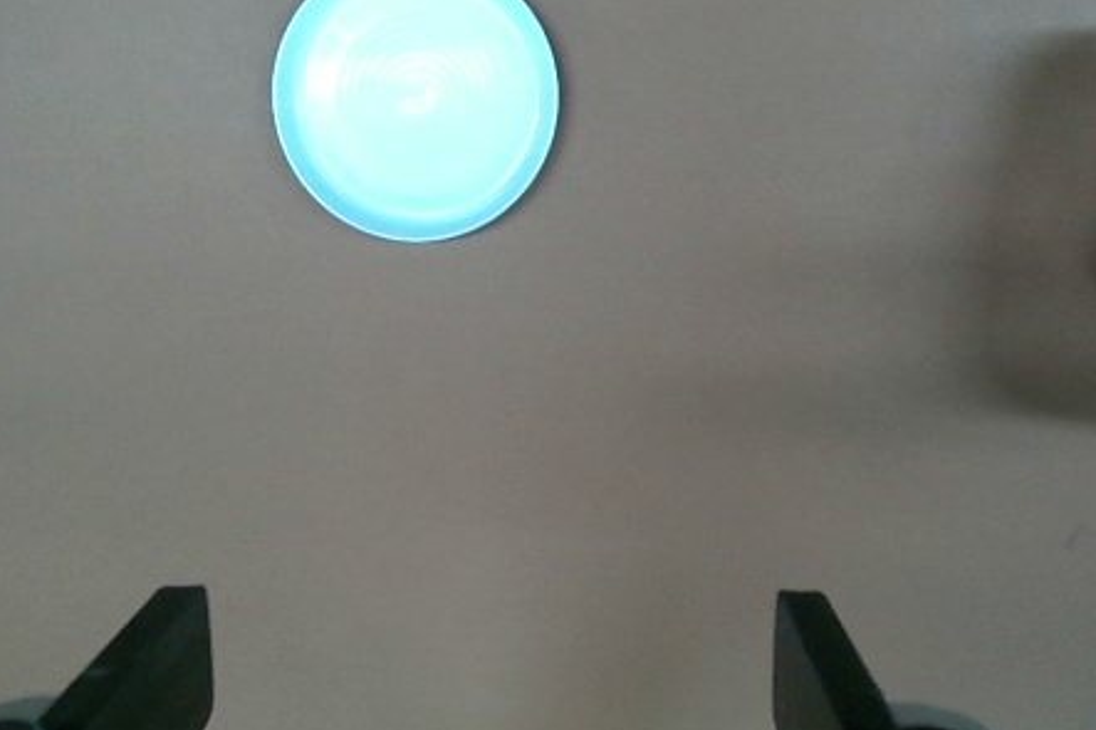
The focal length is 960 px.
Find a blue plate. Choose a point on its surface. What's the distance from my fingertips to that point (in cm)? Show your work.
Where the fingertips would meet: pixel (491, 645), depth ≈ 16.4 cm
Blue plate: pixel (416, 95), depth ≈ 61.9 cm
Forward = object depth - fingertip depth = 61.9 - 16.4 = 45.5 cm
Right of the fingertips ≈ -7.7 cm
Down from the fingertips ≈ -18.3 cm
Distance = sqrt(forward^2 + right^2 + down^2) = sqrt(45.5^2 + (-7.7)^2 + (-18.3)^2) = 49.6 cm
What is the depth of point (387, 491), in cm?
66.8
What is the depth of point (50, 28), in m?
0.63
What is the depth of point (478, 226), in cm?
63.6
